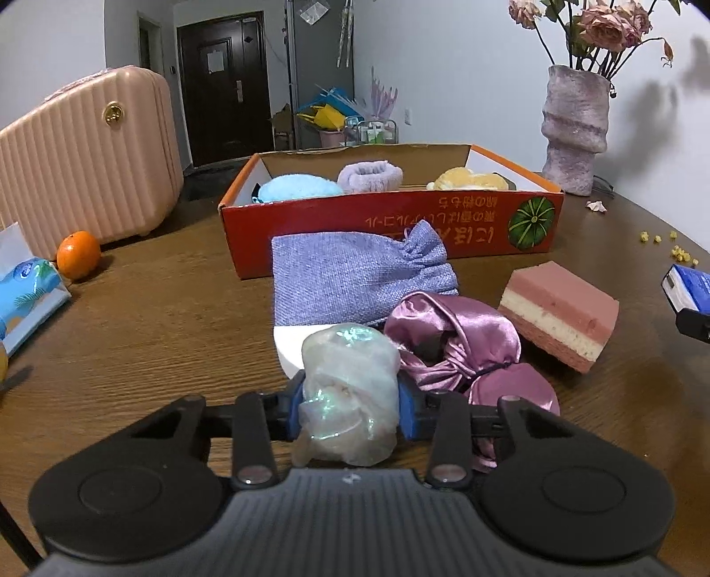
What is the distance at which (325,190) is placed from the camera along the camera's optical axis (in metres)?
0.290

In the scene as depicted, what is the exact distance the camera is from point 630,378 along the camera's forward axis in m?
0.173

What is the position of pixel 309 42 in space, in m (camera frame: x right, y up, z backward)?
(-0.363, 2.147, -2.191)

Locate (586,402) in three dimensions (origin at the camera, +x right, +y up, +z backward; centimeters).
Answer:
(14.9, -6.7, -16.5)

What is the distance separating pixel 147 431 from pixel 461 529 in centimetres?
8.0

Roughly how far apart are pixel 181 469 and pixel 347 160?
458 millimetres

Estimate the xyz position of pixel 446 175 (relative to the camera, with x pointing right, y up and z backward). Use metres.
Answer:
(0.115, 0.149, -0.377)

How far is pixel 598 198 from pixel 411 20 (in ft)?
4.884

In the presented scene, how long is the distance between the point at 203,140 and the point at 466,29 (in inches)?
160.31

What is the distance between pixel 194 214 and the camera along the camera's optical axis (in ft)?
1.444

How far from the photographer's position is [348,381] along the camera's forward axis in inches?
4.69

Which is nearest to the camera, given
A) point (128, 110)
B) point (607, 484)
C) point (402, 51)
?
point (607, 484)

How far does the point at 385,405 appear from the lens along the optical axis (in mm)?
118

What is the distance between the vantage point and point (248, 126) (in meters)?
4.001

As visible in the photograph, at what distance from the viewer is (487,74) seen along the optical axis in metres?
0.920

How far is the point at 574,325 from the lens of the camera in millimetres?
151

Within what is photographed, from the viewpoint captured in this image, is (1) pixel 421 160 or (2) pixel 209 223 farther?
(1) pixel 421 160

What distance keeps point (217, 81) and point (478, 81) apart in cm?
395.1

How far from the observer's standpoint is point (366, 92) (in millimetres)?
2216

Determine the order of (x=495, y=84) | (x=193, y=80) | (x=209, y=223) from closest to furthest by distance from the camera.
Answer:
(x=209, y=223) → (x=495, y=84) → (x=193, y=80)

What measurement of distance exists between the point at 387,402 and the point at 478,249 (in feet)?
0.750

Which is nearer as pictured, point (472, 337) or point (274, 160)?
point (472, 337)

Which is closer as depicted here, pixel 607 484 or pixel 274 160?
pixel 607 484
